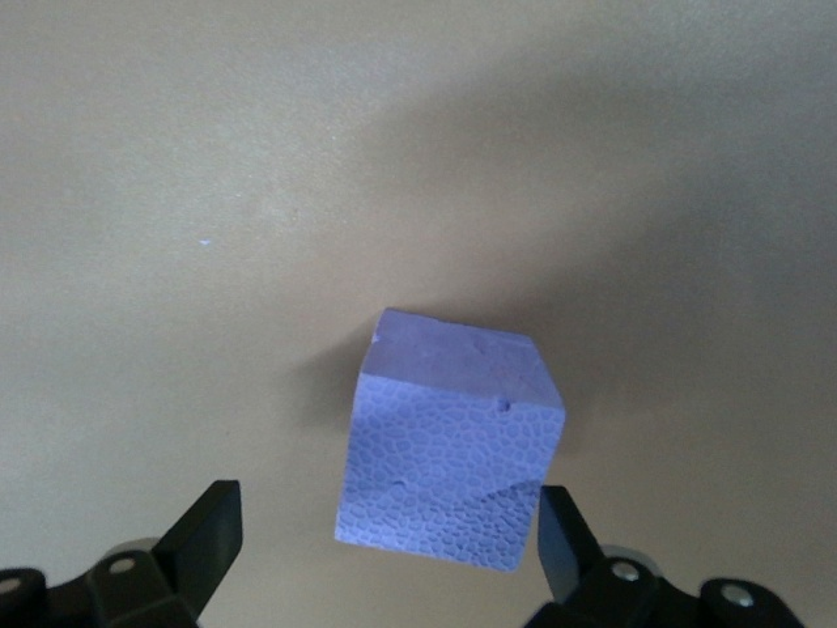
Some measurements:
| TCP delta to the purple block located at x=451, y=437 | right by 0.018 m, up by 0.032 m and back by 0.022 m |
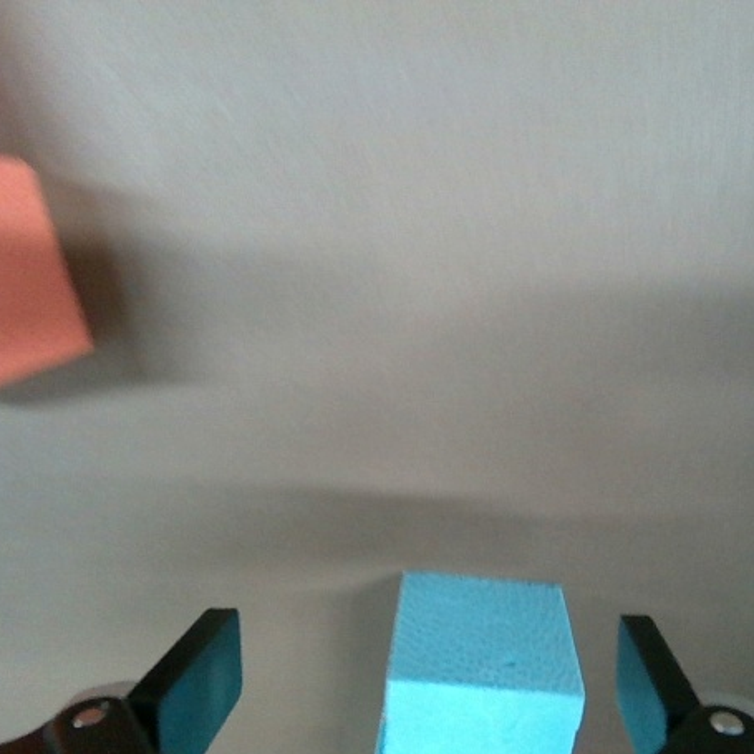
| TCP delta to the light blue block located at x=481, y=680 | right by 0.013 m, down by 0.022 m and forward by 0.025 m |
